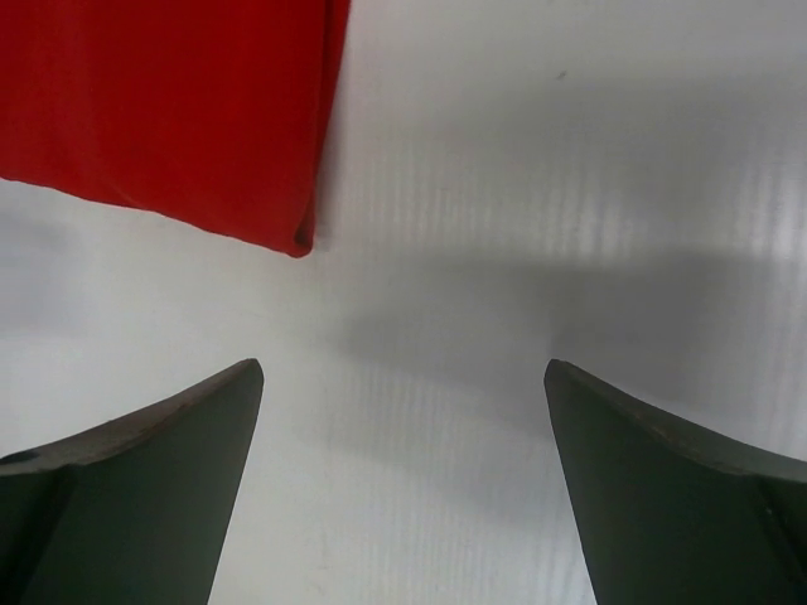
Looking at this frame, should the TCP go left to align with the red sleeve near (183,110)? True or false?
True.
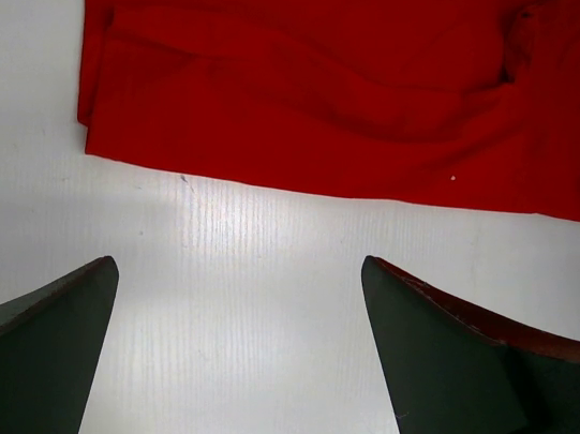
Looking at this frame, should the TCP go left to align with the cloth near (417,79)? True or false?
False.
